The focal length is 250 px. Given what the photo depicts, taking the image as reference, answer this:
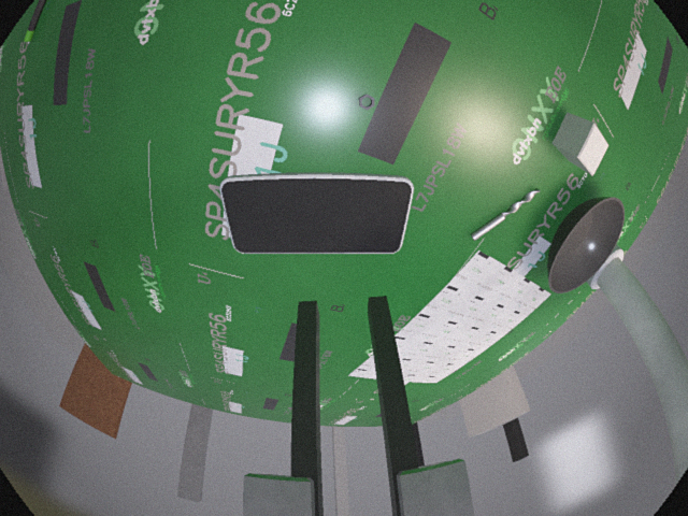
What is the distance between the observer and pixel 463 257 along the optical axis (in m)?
0.24

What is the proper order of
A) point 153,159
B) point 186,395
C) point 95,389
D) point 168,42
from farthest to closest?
point 95,389
point 186,395
point 153,159
point 168,42

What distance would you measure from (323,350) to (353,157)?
265mm

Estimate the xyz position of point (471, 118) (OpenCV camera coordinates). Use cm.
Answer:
(9.4, -10.3, 14.9)

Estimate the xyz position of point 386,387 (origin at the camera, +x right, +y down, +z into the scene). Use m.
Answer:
(0.013, 0.038, 0.067)

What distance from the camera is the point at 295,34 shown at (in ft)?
0.36

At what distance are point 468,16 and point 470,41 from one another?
2.0 cm

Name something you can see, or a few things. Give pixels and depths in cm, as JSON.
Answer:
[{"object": "nut", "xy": [368, 106], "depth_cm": 14.1}, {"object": "bowl", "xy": [584, 242], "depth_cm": 22.5}, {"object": "block", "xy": [581, 142], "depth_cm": 12.2}, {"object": "phone", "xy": [316, 212], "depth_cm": 18.7}]

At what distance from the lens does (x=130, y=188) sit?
163mm

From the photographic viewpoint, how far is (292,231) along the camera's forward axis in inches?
7.77

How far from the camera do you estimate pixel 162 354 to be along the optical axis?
1.163 ft

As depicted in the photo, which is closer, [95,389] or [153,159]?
[153,159]

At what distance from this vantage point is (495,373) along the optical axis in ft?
1.60

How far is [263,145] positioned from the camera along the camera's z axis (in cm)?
15.9

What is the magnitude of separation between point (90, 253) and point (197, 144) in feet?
0.76

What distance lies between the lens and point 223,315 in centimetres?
27.8

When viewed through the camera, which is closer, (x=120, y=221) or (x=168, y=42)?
(x=168, y=42)

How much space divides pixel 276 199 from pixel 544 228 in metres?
0.28
